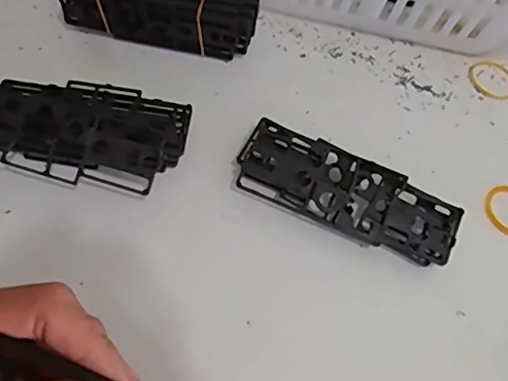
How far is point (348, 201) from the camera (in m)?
0.316
